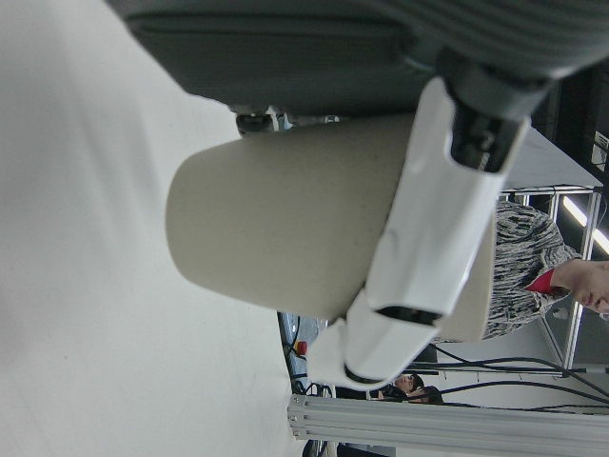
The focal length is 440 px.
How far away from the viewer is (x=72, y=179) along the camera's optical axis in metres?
0.252

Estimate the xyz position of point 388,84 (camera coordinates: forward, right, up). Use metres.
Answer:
(0.090, 0.017, 0.029)

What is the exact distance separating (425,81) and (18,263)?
214 mm

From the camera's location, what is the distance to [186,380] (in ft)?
1.221

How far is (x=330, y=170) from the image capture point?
11.7 centimetres

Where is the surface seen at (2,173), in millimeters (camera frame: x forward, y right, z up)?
(208, -144, 25)

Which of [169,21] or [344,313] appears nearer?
[169,21]

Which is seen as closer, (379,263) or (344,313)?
(379,263)

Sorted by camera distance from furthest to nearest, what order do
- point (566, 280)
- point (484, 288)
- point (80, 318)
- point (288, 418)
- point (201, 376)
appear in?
point (566, 280) → point (288, 418) → point (201, 376) → point (80, 318) → point (484, 288)

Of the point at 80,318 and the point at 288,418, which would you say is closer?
the point at 80,318

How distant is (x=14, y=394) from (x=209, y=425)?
0.234 m

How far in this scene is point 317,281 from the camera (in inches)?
4.66

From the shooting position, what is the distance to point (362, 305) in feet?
0.340

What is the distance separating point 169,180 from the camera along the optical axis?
13.93 inches

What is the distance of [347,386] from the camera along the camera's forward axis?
0.398 feet

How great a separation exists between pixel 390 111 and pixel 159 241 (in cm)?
26.4

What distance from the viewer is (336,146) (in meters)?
0.119

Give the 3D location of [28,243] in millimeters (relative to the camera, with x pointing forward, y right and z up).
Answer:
(221, -140, -8)

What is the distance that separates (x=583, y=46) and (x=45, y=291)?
0.252m

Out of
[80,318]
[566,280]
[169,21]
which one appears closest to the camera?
[169,21]

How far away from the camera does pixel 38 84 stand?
0.752ft

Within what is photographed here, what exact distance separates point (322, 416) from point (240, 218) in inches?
23.85
